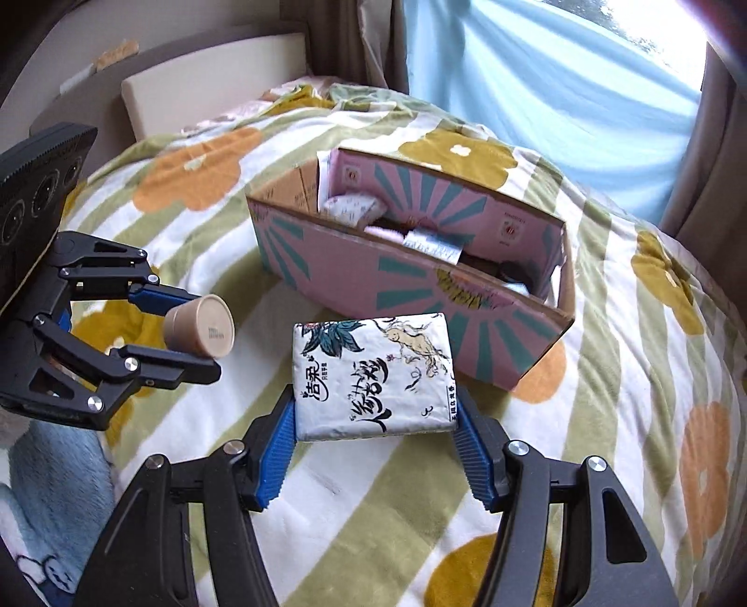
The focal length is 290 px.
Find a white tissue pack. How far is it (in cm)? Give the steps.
Position in the image: (377, 376)
Opposite edges: (293, 383), (453, 371)
Size in the image = √((453 − 293)² + (383 − 371)²) = 160 px
Physical size ≈ 6.0 cm
Distance = focal length × physical size / size in the image = 290 × 6.0 / 160 = 10.9 cm
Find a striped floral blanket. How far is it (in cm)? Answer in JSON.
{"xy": [377, 521], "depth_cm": 18.9}
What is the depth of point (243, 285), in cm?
31.2
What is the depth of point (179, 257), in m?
0.344
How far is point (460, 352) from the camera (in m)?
0.241
